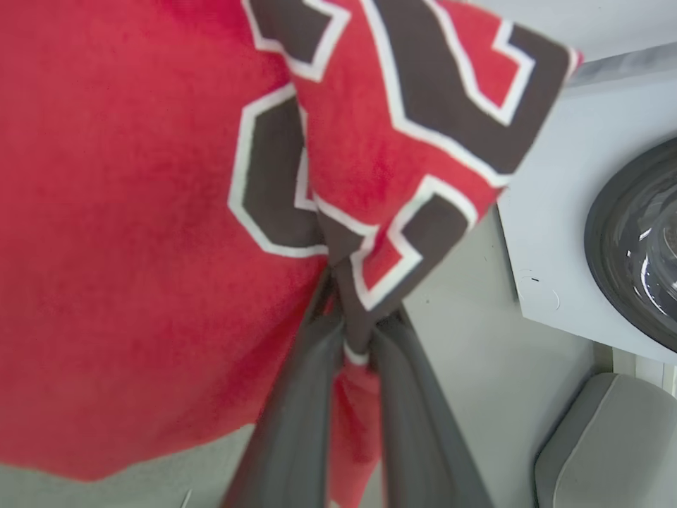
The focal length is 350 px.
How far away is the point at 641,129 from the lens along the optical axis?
471 mm

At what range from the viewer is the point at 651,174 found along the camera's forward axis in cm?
49.4

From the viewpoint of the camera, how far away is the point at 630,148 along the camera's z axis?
494 millimetres

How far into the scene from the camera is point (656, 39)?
1.708 feet
